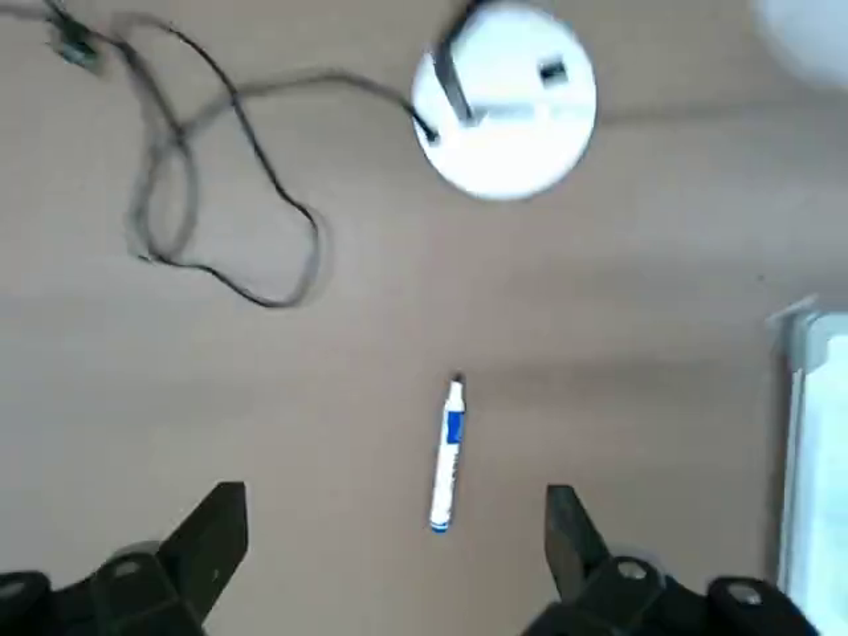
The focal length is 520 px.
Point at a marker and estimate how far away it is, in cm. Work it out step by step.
Position in the image: (455, 404)
Edges: (438, 532), (459, 374)
Size in the image = √((459 − 438)² + (532 − 374)²) = 159 px
Real size ≈ 13.6 cm
Distance = focal length × real size / size in the image = 520 × 13.6 / 159 = 44.5 cm
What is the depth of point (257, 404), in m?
0.456
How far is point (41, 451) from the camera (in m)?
0.478
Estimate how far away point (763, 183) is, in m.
0.401
